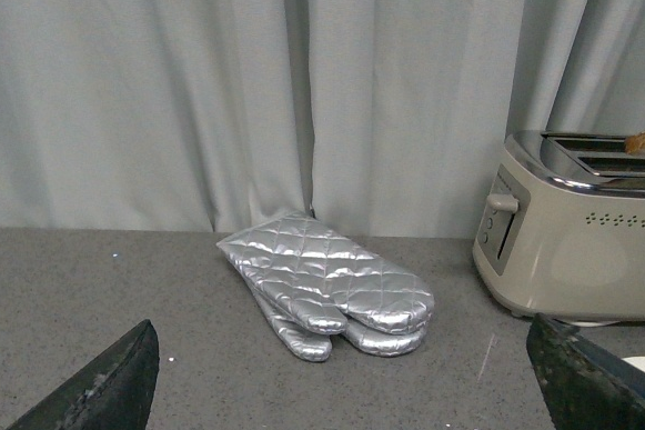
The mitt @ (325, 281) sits 438 millimeters from the gripper's fingertips.
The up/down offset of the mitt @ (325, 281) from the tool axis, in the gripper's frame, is 237 millimeters down.
